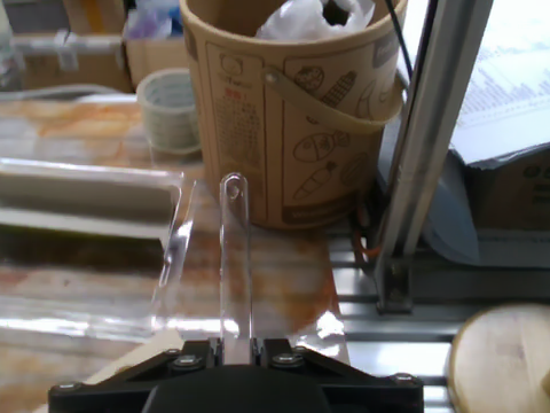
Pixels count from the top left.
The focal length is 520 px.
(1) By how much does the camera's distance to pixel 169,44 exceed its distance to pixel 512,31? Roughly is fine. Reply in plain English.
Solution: 1093 mm more distance.
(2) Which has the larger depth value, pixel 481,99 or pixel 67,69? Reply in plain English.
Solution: It would be pixel 67,69.
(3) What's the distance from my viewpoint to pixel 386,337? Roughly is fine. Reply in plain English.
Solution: It's roughly 465 mm from the lens.
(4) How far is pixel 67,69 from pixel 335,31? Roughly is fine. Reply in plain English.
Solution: The distance is about 1609 mm.
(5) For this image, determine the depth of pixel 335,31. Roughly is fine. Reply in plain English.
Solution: It's 392 mm away.
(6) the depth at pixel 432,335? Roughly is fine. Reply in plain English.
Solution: The camera is 468 mm from pixel 432,335.
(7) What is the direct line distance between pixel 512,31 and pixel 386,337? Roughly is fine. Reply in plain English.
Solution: About 338 mm, straight-line.
